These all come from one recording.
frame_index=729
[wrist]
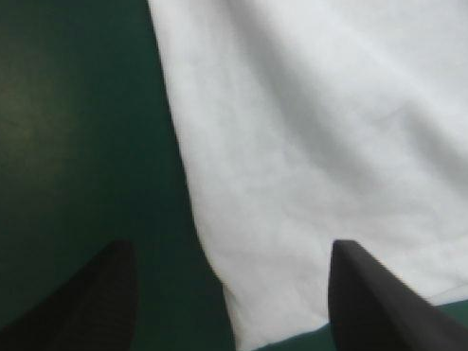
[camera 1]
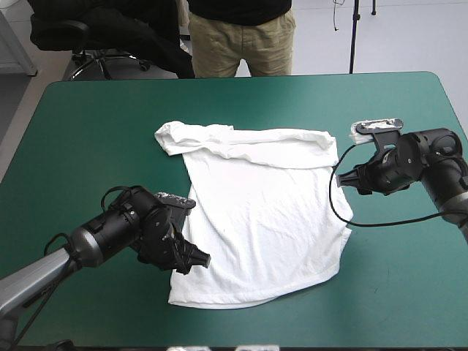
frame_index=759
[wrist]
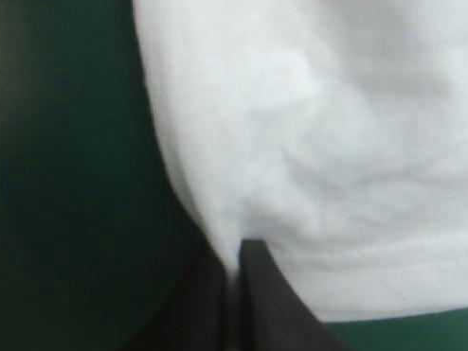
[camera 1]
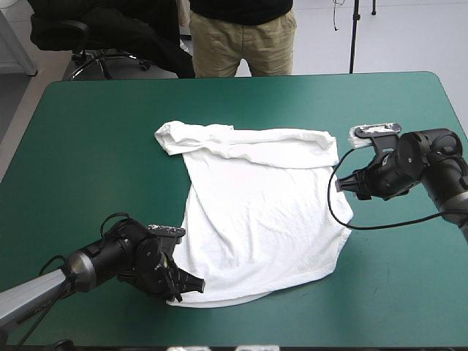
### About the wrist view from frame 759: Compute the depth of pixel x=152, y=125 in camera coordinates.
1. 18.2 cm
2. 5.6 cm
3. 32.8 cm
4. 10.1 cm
4

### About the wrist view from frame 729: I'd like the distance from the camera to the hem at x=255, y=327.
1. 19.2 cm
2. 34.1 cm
1

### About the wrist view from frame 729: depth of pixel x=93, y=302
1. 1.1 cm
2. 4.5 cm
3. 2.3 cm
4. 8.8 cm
4

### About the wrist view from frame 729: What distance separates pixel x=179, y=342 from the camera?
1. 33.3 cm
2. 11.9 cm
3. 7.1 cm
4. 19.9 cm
4

